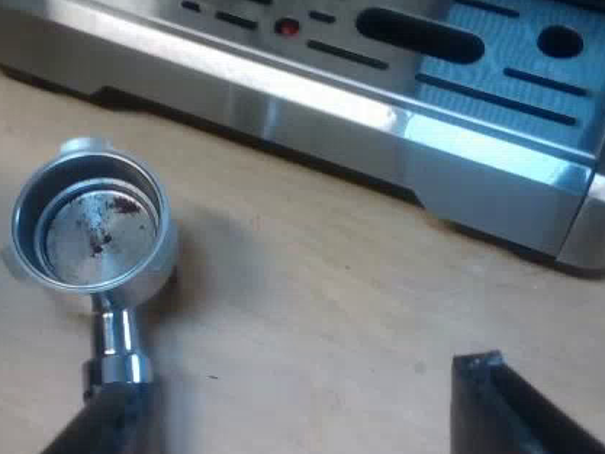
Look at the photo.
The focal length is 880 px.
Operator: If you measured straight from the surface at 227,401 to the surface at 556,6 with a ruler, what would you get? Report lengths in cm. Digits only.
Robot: 22
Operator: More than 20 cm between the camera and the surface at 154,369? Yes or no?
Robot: Yes.
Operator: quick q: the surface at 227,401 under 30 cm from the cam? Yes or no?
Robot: No.
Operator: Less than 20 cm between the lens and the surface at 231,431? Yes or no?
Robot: No.
